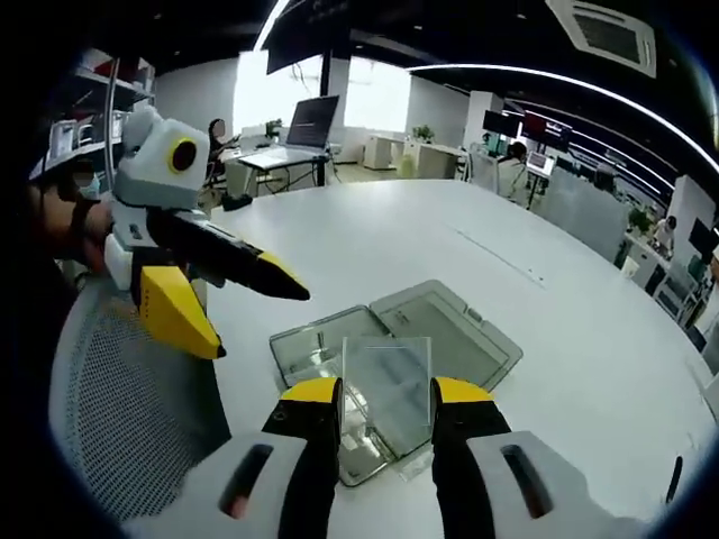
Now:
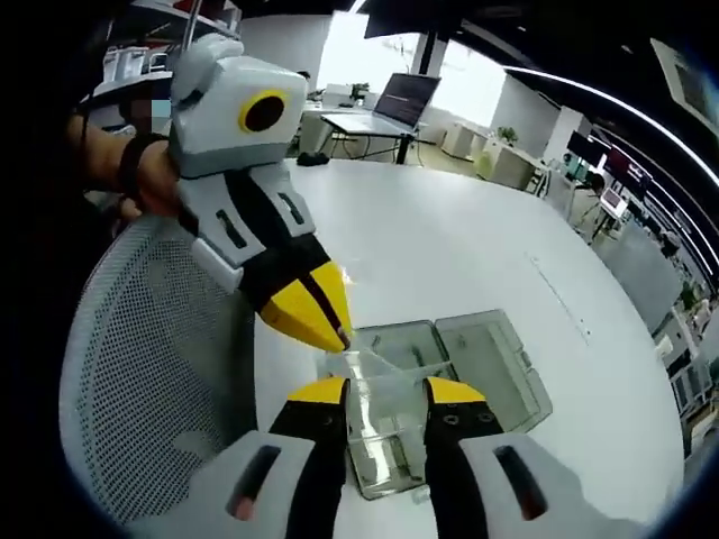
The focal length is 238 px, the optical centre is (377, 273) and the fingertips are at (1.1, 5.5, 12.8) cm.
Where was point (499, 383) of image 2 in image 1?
[456, 344]
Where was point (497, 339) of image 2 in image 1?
[439, 306]
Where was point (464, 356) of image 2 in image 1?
[408, 328]
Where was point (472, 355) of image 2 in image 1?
[416, 326]
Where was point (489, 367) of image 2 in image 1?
[438, 332]
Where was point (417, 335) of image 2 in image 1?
[355, 322]
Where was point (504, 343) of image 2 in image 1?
[449, 307]
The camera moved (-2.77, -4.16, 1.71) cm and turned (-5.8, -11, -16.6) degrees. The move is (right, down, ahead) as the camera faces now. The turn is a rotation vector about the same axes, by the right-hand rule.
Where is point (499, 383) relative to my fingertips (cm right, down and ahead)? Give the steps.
Same point in image 1: (456, 344)
Lens distortion: too large to triangulate
Estimated depth: about 22.6 cm
Right of the camera: about 14.0 cm
Down from the camera: about 12.7 cm
From the fingertips = (right, down, depth) - fingertips = (14.0, 12.7, 22.6) - (1.1, 5.5, 12.8) = (12.9, 7.2, 9.8) cm
Would the fingertips close on that exact spot? no
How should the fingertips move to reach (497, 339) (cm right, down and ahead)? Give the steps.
Same point in image 1: (439, 306)
Lens distortion: too large to triangulate
Estimated depth: about 27.0 cm
Right of the camera: about 15.3 cm
Down from the camera: about 8.5 cm
From the fingertips = (right, down, depth) - fingertips = (15.3, 8.5, 27.0) - (1.1, 5.5, 12.8) = (14.2, 3.0, 14.2) cm
Would the fingertips close on that exact spot? no
